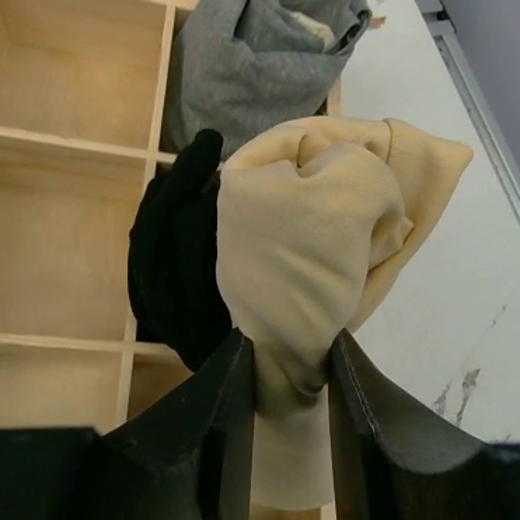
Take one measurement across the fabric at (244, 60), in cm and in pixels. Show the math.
Real size ≈ 6.5 cm
Edge pixels: (183, 26), (321, 104)
Size in pixels = √((321 - 183)² + (104 - 26)²) = 159 px
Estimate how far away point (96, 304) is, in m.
0.24
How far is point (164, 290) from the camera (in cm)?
15.3
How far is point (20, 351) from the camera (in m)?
0.20
